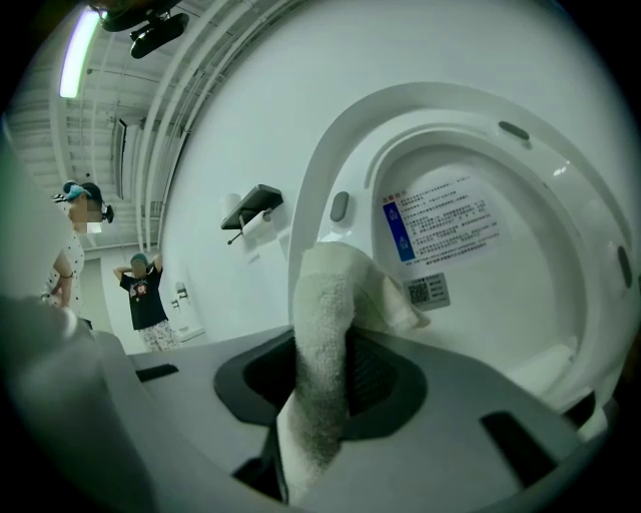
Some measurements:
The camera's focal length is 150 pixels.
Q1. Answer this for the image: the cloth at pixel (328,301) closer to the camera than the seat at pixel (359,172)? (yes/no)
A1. yes

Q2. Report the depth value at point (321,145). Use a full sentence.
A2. Point (321,145) is at a depth of 21.3cm.

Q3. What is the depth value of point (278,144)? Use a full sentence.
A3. In camera coordinates, point (278,144) has a depth of 48.6cm.

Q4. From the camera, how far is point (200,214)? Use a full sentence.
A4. The camera is separated from point (200,214) by 93.1cm.

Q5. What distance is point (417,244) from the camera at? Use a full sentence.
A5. The distance between the lens and point (417,244) is 16.7cm.

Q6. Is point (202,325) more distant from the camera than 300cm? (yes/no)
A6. no

